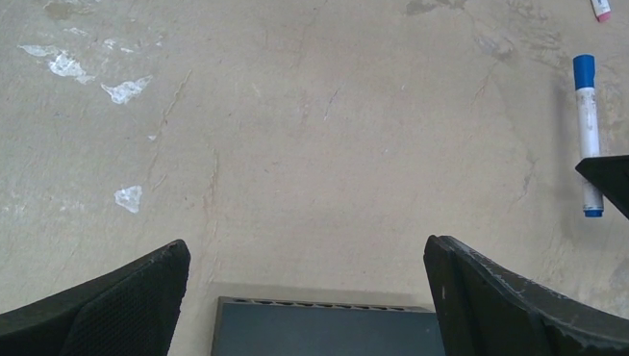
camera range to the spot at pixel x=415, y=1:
35.5 cm
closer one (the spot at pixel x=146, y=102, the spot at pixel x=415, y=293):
The spot at pixel x=146, y=102
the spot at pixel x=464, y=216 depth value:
35.0 cm
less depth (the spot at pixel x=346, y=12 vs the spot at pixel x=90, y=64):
The spot at pixel x=90, y=64
